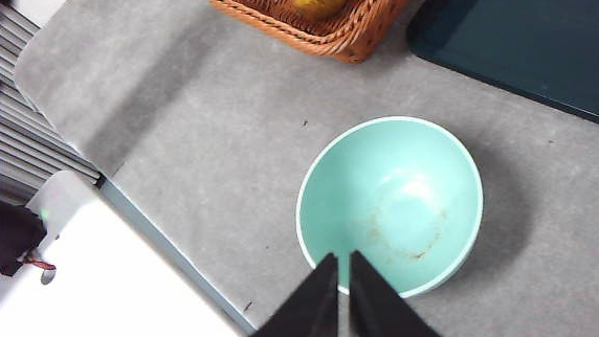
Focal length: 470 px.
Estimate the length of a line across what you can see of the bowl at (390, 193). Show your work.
Actual size ≈ 11.9 cm
Edge pixels: (298, 199), (481, 212)
Size in the image = sqrt((481 - 298)^2 + (212 - 199)^2) = 183 px
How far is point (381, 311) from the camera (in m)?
0.089
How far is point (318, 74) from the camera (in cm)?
43.2
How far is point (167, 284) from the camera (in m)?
0.396
